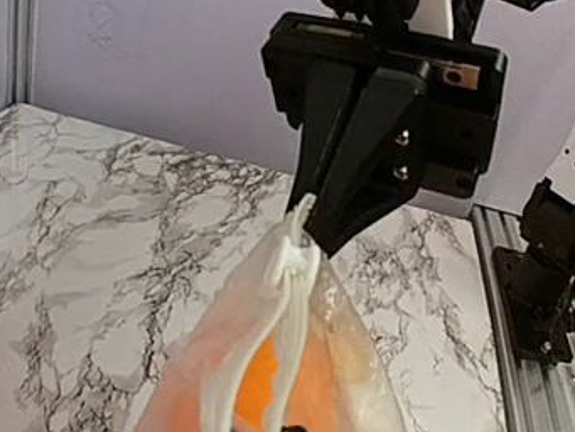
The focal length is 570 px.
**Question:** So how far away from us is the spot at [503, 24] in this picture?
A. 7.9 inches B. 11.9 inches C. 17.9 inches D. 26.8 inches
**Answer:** D

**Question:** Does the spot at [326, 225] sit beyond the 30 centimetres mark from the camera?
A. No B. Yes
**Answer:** A

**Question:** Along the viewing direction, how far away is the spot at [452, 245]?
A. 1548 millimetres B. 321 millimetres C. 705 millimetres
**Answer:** C

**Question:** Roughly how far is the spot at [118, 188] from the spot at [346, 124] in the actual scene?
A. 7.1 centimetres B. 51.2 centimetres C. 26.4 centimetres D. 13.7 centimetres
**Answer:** B

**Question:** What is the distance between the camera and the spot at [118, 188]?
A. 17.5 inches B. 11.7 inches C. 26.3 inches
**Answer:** C

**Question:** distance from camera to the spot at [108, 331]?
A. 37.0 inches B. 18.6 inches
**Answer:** B

